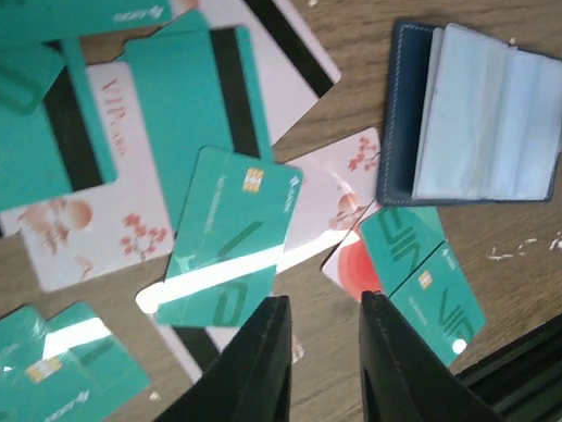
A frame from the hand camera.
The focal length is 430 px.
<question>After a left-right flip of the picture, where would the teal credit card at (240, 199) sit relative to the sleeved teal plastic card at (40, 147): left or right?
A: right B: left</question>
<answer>B</answer>
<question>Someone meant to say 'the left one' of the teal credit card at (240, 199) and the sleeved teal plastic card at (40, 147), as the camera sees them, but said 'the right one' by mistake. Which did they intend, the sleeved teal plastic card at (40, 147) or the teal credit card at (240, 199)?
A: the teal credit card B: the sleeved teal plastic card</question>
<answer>B</answer>
